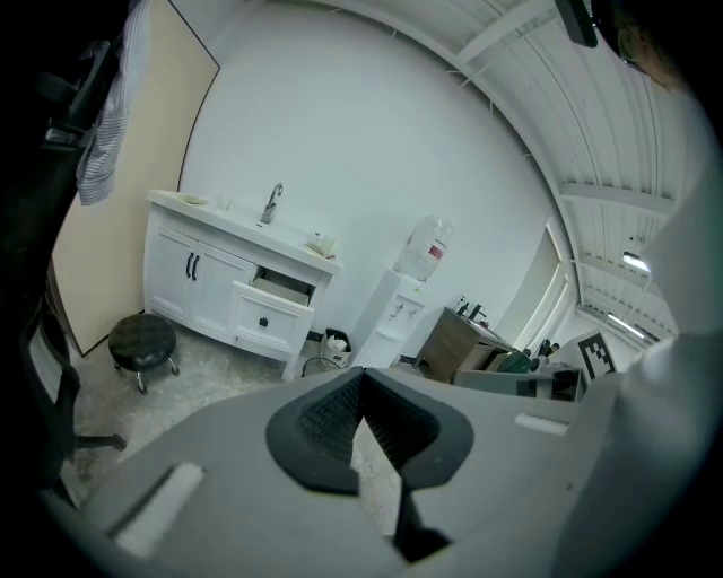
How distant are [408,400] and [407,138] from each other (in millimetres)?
1467

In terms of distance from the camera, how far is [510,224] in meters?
1.411

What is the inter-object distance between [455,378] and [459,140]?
1721 mm

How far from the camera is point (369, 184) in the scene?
1043 millimetres

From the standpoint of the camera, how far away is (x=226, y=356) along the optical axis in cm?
82.4

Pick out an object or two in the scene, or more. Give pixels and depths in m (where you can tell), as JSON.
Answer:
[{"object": "white sink cabinet", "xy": [220, 289], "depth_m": 0.654}, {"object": "drawer", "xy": [273, 306], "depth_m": 0.528}, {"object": "water dispenser", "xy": [414, 296]}]

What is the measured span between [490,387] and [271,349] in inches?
36.97

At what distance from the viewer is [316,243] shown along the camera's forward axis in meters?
0.969

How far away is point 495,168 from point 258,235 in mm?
1988

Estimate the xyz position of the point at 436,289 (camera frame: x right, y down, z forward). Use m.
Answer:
(0.684, 0.027, 1.468)

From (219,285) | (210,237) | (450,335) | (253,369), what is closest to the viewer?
(210,237)

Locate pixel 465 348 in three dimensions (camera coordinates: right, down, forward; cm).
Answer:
(87.0, 51.4, 123.9)

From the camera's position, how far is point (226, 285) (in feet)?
2.148

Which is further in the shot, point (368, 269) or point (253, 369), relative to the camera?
point (368, 269)

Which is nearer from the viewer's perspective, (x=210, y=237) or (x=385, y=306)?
(x=210, y=237)

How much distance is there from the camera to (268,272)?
88.7cm

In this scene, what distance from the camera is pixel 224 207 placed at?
2.711ft

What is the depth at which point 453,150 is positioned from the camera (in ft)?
3.446
